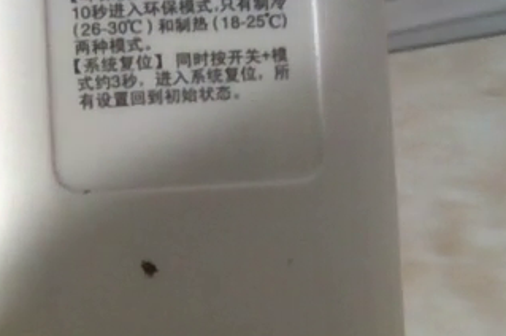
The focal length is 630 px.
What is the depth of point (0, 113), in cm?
7.7
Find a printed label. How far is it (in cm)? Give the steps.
Location: (181, 0)
Endpoints: (47, 18), (313, 4)
Size in pixels = √((313 − 47)² + (18 − 4)²) = 266 px
Actual size ≈ 3.4 cm
Depth = focal length × actual size ÷ size in pixels = 630 × 3.4 ÷ 266 = 8.1 cm
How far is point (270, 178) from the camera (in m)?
0.078
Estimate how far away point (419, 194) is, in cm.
57.5
